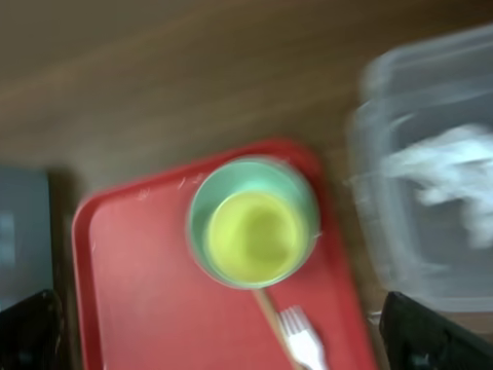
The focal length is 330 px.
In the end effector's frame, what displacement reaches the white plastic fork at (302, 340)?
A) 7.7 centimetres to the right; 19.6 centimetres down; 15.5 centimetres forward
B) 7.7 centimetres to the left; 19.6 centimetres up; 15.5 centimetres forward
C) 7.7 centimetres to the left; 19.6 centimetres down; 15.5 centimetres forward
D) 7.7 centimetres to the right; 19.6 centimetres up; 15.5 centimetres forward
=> A) 7.7 centimetres to the right; 19.6 centimetres down; 15.5 centimetres forward
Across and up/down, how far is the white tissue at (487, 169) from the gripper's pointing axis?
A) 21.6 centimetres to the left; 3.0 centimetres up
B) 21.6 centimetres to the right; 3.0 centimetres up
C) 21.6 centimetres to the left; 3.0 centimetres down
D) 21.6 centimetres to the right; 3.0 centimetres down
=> D) 21.6 centimetres to the right; 3.0 centimetres down
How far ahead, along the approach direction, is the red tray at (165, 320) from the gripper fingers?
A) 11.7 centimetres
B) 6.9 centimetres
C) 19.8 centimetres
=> C) 19.8 centimetres
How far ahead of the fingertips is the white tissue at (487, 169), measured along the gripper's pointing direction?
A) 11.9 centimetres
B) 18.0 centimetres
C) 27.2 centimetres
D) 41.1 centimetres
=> B) 18.0 centimetres
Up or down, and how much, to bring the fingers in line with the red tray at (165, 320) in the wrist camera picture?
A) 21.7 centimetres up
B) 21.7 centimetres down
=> B) 21.7 centimetres down
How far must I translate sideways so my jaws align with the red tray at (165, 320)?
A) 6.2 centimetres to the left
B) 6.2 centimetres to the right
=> A) 6.2 centimetres to the left
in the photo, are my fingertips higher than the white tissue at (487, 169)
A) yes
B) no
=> B) no
